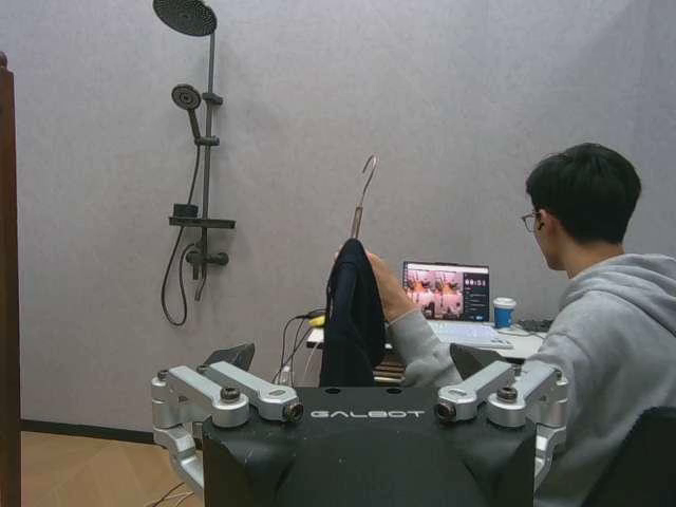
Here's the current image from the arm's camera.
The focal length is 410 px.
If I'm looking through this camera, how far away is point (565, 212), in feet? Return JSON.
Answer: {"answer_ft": 2.6}
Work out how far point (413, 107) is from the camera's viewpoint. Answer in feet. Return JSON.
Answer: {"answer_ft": 5.8}
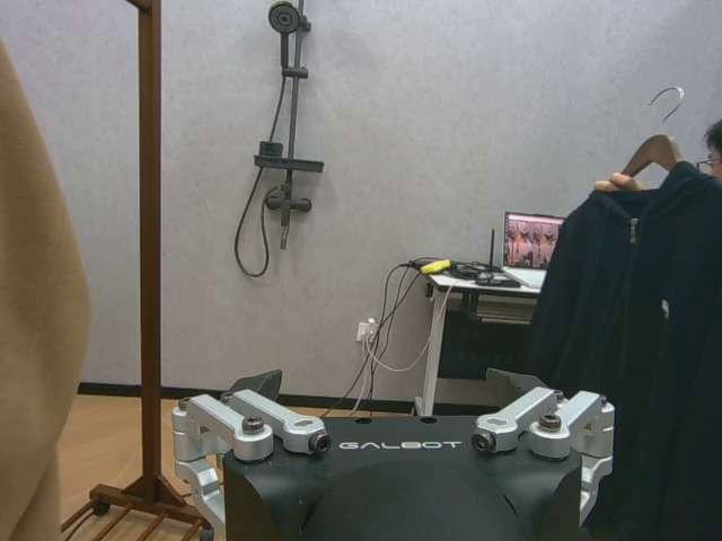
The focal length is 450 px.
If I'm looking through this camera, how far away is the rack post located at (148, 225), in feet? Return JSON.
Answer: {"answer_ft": 3.6}
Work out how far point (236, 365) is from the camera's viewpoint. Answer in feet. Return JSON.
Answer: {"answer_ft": 6.6}
